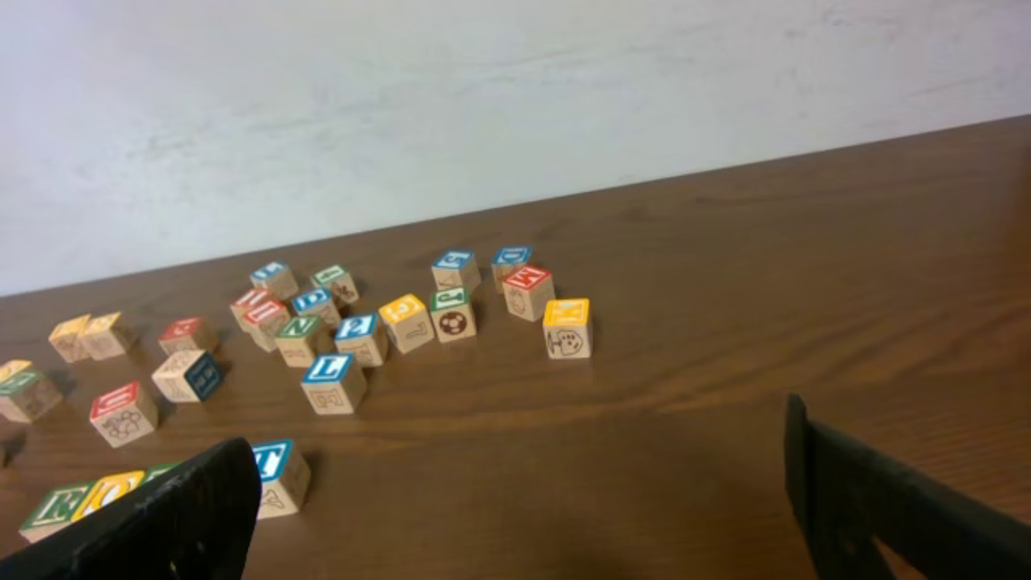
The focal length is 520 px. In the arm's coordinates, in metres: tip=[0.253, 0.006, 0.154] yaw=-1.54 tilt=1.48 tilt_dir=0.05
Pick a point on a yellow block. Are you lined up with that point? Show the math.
Yellow block: pixel (567, 311)
Going straight down, the gripper lands: below the image
Gap right in the image ≈ 0.015 m
Gap up in the image ≈ 0.243 m
Image right, in the arm's axes = (cos(yaw), sin(yaw)) = (cos(-1.54), sin(-1.54)) = (0.031, -1.000)
Image up, in the arm's axes = (-sin(yaw), cos(yaw)) = (1.000, 0.031)
Move = gap right * image right + gap up * image up = 0.015 * (0.031, -1.000) + 0.243 * (1.000, 0.031) = (0.243, -0.007) m
Target = tip + move = (0.253, 0.006) + (0.243, -0.007) = (0.496, -0.001) m
Length of the move = sqrt(0.243^2 + (-0.007)^2) = 0.243 m
Lined up (within 0.02 m)? 0.243 >= 0.02, so no
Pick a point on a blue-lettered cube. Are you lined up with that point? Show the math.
Blue-lettered cube: pixel (187, 377)
Going straight down, the gripper lands: below the image
Gap right in the image ≈ -0.277 m
Gap up in the image ≈ 0.242 m
Image right, in the arm's axes = (cos(yaw), sin(yaw)) = (cos(-1.54), sin(-1.54)) = (0.031, -1.000)
Image up, in the arm's axes = (-sin(yaw), cos(yaw)) = (1.000, 0.031)
Move = gap right * image right + gap up * image up = -0.277 * (0.031, -1.000) + 0.242 * (1.000, 0.031) = (0.233, 0.285) m
Target = tip + move = (0.253, 0.006) + (0.233, 0.285) = (0.486, 0.291) m
Length of the move = sqrt(0.233^2 + 0.285^2) = 0.368 m
Lined up (within 0.02 m)? 0.368 >= 0.02, so no
